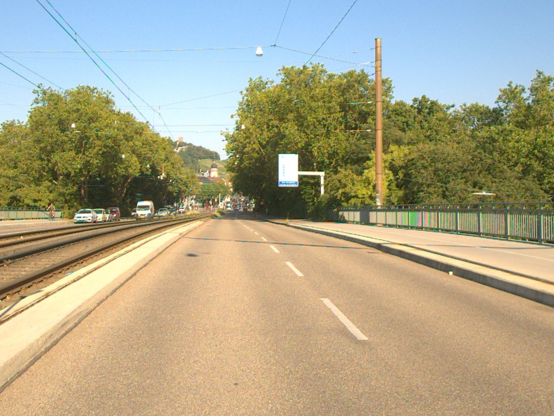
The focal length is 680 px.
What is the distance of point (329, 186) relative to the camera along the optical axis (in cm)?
5986

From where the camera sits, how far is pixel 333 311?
8989 mm

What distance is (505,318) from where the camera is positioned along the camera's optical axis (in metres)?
8.77

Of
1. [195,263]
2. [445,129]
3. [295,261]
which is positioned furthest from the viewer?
[445,129]

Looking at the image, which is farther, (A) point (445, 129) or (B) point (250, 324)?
(A) point (445, 129)

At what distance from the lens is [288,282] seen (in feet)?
39.7

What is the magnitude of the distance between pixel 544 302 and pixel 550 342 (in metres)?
3.16

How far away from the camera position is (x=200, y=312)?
8.73m

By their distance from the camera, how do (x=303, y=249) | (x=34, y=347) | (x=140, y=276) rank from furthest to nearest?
1. (x=303, y=249)
2. (x=140, y=276)
3. (x=34, y=347)

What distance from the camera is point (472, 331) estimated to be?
778cm

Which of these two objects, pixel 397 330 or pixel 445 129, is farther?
pixel 445 129

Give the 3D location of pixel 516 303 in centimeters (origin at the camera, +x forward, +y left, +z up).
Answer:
(1003, -347, -132)

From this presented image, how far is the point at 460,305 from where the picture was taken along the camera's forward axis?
972cm

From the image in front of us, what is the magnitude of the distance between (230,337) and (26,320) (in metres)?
2.15

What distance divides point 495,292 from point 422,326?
3756mm

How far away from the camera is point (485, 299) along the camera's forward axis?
10534mm

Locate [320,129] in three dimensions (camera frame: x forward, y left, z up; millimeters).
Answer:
(67569, -4283, 7476)

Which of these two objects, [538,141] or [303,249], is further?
[538,141]

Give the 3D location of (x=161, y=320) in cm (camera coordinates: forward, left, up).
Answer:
(808, 139, -128)

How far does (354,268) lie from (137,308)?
6807 millimetres

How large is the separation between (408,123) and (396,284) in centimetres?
5757

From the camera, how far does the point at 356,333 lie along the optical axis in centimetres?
751

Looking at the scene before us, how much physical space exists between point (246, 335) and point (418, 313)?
2.81 metres
